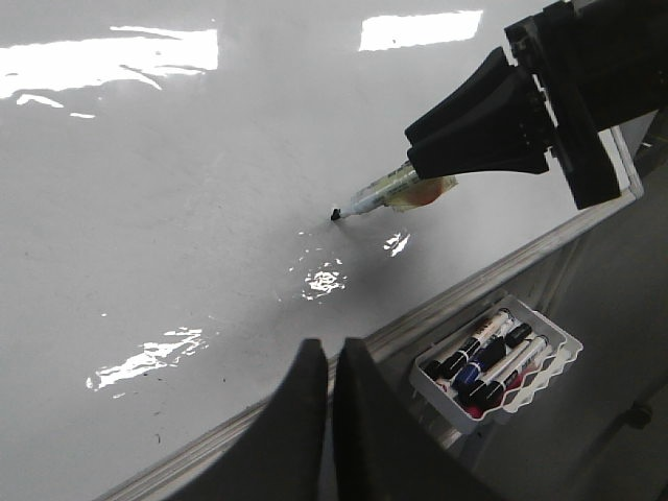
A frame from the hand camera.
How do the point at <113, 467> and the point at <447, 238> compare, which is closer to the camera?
Closer: the point at <113, 467>

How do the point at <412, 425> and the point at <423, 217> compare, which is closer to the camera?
Closer: the point at <412, 425>

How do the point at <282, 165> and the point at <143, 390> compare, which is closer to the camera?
Closer: the point at <143, 390>

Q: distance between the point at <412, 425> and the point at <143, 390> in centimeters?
That's roughly 21.3 cm.

